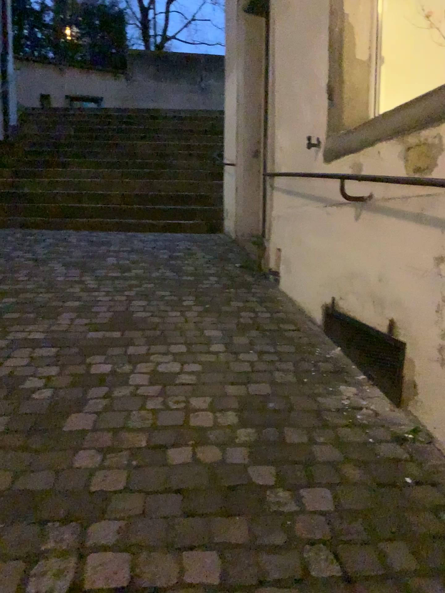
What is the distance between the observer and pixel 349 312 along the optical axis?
229 cm

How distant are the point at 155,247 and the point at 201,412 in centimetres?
316

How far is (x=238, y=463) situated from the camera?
4.80 ft

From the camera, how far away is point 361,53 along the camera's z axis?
97.6 inches

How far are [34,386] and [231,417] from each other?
0.79m

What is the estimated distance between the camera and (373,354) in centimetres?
208

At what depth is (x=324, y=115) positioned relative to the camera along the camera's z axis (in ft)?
9.10

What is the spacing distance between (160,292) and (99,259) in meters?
1.15

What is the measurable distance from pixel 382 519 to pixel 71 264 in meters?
3.28

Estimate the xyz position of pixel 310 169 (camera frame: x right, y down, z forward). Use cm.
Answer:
(54, -73, 298)

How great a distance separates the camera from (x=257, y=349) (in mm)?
2316

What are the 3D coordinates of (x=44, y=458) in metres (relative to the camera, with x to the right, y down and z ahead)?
(-0.53, 0.50, 1.46)

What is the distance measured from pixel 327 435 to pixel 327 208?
133 centimetres

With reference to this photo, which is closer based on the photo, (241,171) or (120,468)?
(120,468)

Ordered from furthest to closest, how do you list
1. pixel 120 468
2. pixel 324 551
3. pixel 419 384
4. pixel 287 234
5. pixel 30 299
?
pixel 287 234
pixel 30 299
pixel 419 384
pixel 120 468
pixel 324 551

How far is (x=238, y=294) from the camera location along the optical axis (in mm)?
3260

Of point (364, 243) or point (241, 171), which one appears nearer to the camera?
point (364, 243)

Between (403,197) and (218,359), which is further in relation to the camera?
(218,359)

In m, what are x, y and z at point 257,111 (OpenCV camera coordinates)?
(0.35, -1.76, 4.83)

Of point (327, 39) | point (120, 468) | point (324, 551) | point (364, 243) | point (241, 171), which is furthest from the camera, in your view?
point (241, 171)

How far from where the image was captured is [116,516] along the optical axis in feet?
4.03

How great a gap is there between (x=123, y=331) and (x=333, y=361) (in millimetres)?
1057

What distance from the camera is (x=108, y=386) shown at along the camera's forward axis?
1914 millimetres
